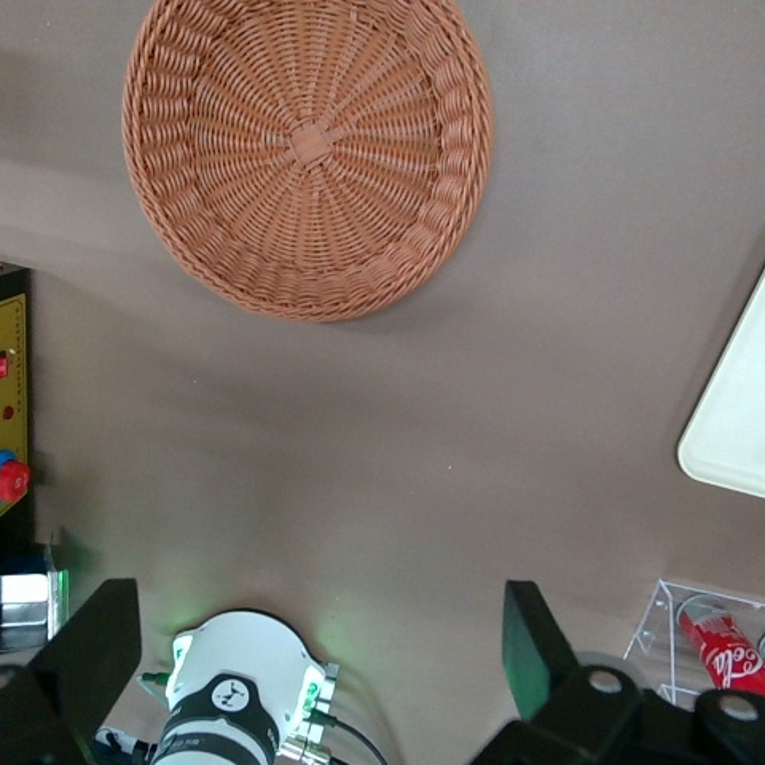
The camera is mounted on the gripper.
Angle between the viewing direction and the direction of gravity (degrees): 21
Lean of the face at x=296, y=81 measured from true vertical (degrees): 88
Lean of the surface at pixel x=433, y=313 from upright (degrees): 90
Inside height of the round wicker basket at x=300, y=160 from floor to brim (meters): 0.04
